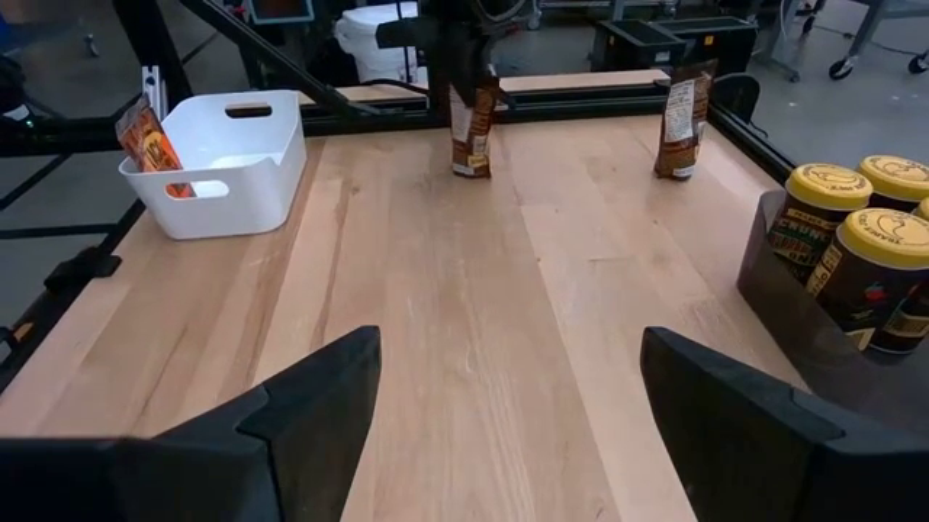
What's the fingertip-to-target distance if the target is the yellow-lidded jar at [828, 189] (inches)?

12.6 inches

